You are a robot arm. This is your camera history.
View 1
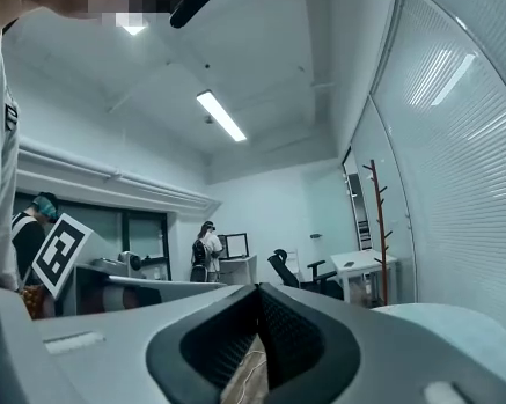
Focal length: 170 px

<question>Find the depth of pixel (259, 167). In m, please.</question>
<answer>3.82 m</answer>
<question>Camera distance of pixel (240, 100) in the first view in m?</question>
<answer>2.66 m</answer>
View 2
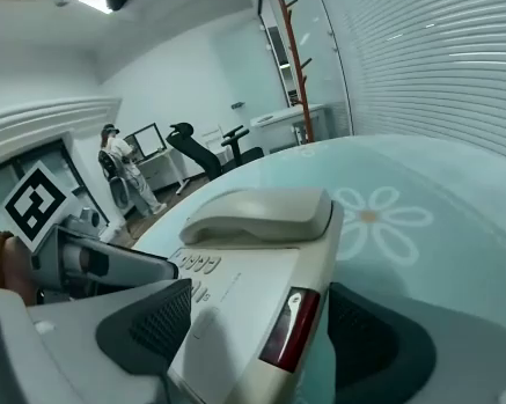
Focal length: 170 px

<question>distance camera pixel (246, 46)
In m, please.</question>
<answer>2.14 m</answer>
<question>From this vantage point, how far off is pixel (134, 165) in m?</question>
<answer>2.42 m</answer>
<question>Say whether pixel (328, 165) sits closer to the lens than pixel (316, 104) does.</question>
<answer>Yes</answer>
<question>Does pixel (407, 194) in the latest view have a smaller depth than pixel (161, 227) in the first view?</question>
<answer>Yes</answer>
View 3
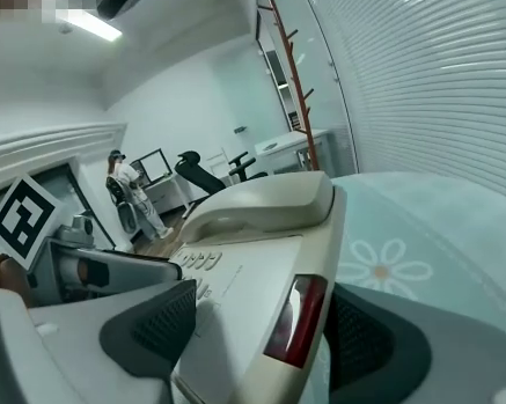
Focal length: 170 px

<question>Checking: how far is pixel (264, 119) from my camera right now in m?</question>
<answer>2.69 m</answer>
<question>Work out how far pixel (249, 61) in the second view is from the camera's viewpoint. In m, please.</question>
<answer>2.25 m</answer>
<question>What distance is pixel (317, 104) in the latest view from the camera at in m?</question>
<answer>1.25 m</answer>
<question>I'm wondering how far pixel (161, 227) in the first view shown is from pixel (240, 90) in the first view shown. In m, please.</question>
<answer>2.88 m</answer>
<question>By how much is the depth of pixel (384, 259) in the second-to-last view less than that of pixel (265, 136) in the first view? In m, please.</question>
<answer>3.71 m</answer>
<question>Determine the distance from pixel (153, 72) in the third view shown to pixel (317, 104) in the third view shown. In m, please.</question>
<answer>2.93 m</answer>
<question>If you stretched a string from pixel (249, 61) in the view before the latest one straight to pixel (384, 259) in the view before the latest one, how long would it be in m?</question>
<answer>3.07 m</answer>
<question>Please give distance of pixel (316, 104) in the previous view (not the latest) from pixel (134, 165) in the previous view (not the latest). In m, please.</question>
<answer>2.65 m</answer>
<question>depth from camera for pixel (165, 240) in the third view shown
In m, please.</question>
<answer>2.52 m</answer>
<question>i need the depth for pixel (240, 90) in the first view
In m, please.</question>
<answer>2.47 m</answer>
